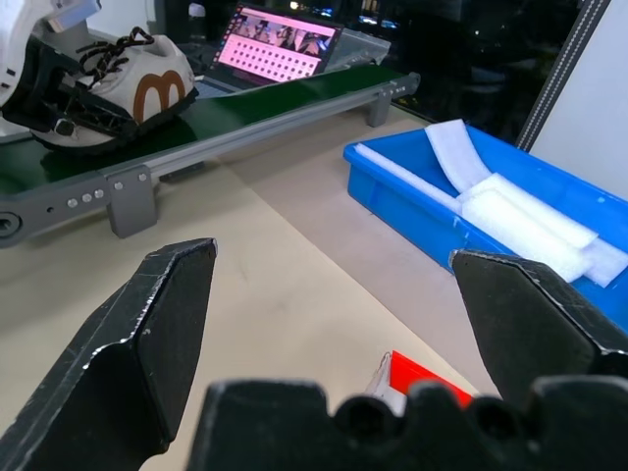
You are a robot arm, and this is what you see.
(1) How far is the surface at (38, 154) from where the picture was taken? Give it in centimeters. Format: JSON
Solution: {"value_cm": 34.0}
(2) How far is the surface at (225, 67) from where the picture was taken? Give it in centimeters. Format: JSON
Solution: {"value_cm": 90.4}
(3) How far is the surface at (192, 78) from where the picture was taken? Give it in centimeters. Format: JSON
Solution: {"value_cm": 42.7}
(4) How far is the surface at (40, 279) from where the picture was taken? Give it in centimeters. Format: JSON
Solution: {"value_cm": 32.0}
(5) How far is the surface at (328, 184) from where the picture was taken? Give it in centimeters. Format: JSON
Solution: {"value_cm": 49.9}
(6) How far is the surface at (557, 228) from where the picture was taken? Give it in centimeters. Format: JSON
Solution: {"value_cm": 42.8}
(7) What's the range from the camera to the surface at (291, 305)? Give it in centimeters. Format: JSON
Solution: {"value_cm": 33.0}
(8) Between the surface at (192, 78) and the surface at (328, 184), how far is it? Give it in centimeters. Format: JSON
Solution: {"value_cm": 20.1}
